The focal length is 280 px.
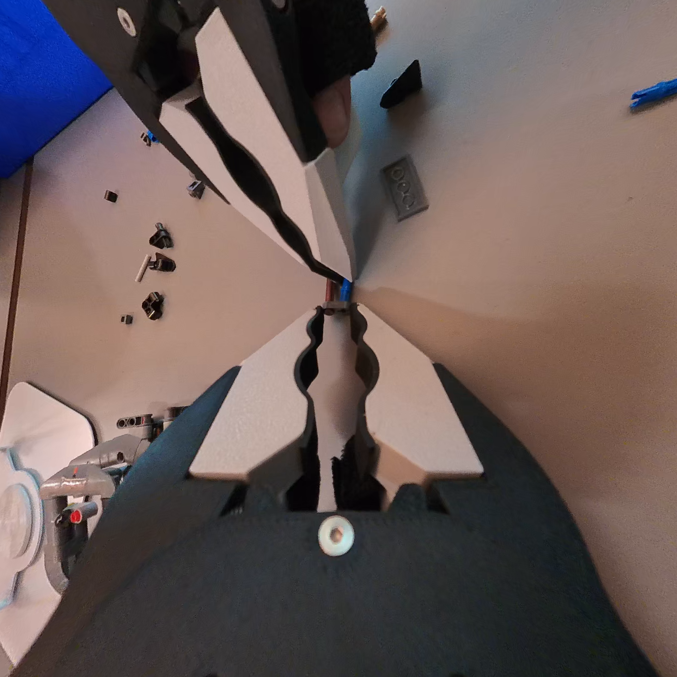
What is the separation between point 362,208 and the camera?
0.518ft

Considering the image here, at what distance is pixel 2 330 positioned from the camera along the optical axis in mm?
331

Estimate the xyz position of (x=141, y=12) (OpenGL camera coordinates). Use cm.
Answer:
(-5.4, 9.0, -7.9)

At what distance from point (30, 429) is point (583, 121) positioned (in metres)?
0.468

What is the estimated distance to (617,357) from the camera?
0.356 ft

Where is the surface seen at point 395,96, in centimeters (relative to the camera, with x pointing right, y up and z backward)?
(3.0, 12.9, -15.1)

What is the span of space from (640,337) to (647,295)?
1.6cm

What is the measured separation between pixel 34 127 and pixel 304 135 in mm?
416

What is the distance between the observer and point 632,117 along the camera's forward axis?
0.371 feet

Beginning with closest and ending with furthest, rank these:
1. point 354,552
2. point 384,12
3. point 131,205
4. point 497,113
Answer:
point 354,552
point 497,113
point 384,12
point 131,205

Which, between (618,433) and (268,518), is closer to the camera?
(268,518)

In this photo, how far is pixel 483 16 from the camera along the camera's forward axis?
14.0 cm

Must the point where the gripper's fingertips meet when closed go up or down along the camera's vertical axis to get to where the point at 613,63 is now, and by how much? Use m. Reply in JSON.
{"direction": "up", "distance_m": 0.098}

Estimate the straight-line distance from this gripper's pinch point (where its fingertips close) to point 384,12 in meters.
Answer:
0.168

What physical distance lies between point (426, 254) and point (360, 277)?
0.036 metres

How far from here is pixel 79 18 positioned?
3.61 inches

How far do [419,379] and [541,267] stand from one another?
82 millimetres

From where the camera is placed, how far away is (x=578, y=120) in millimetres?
120

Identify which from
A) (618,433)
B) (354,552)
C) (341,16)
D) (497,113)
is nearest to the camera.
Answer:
(354,552)

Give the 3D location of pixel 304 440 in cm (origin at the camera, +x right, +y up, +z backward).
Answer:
(-0.8, -2.5, -7.0)

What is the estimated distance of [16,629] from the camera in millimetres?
252

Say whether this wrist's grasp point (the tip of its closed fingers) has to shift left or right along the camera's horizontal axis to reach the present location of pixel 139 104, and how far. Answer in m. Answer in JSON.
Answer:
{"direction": "left", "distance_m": 0.081}

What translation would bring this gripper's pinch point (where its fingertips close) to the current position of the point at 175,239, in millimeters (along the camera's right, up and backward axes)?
(-127, 61, -69)

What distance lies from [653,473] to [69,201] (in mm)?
476

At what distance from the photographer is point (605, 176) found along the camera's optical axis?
11.5cm

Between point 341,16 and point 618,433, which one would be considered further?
point 618,433
